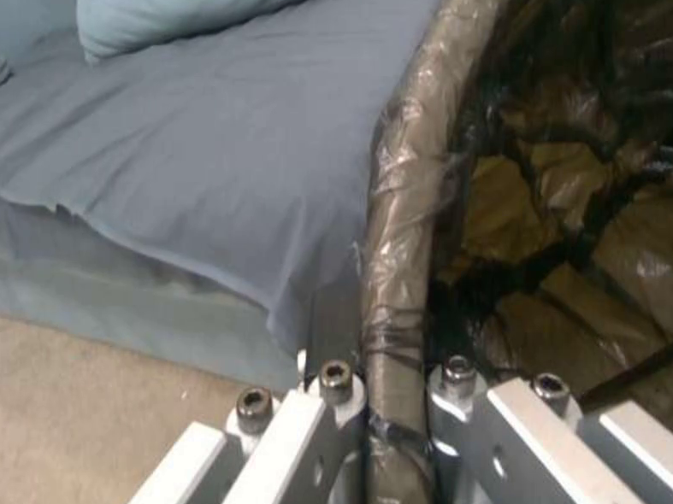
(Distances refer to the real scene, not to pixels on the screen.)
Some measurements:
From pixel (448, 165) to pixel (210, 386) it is 61 centimetres.
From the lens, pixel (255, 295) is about 38 centimetres away.
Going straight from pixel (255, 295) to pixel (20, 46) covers 126 centimetres.
